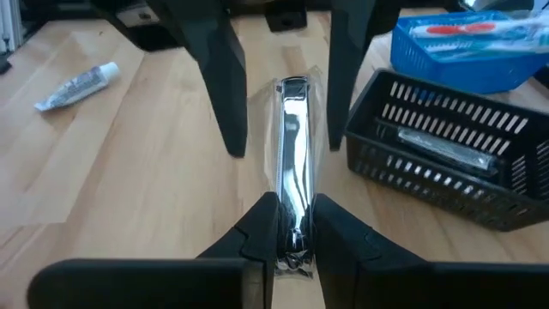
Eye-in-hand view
The white tube is approximately 0.023 meters in width.
A ruler laid along the white tube would read about 0.097 meters.
Comparing the black bin at column 498, row 196 with the white tube, the object at greater depth is the white tube.
